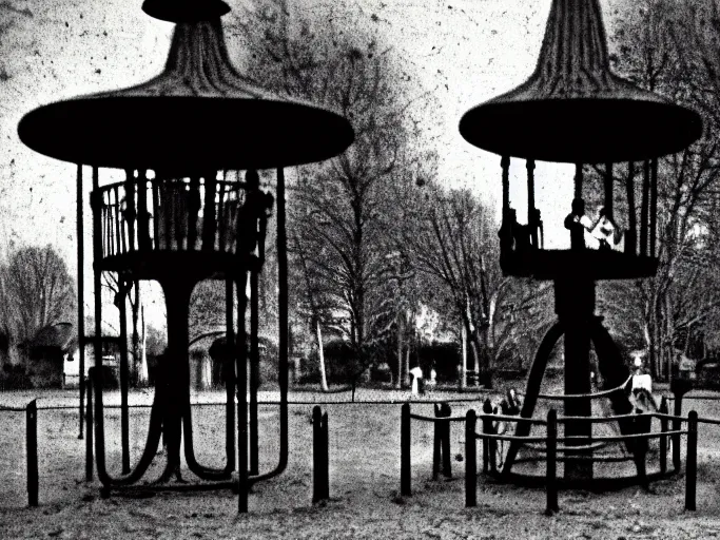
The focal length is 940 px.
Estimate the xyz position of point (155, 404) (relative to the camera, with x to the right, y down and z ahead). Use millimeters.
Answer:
(-2125, 1396, 9749)

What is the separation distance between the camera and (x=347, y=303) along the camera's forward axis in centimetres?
2291

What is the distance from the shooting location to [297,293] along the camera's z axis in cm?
2281

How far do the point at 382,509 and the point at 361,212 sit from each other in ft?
46.6

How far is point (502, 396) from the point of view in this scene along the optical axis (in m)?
22.0

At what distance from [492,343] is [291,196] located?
614cm

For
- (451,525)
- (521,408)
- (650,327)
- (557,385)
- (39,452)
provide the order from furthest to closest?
(557,385) → (650,327) → (39,452) → (521,408) → (451,525)

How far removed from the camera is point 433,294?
932 inches

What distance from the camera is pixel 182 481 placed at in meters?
9.99

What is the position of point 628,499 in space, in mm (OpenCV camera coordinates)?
(2682, 2289, 9481)

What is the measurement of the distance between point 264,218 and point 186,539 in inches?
130

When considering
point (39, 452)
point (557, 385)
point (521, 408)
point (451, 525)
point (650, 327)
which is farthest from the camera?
point (557, 385)

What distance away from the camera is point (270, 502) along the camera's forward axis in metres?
9.13

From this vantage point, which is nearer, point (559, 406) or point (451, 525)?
point (451, 525)

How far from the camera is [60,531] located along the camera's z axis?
7.62m

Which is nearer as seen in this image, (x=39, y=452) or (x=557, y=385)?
(x=39, y=452)

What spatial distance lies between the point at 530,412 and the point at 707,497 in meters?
1.96

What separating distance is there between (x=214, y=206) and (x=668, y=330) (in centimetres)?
1090

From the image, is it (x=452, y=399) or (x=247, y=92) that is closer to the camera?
(x=247, y=92)

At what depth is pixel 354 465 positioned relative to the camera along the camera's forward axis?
1228 centimetres

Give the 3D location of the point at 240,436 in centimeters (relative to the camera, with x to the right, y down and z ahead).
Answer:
(-106, 148, 839)

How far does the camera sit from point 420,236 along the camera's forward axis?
76.3 ft

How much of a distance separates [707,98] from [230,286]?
11.4 metres
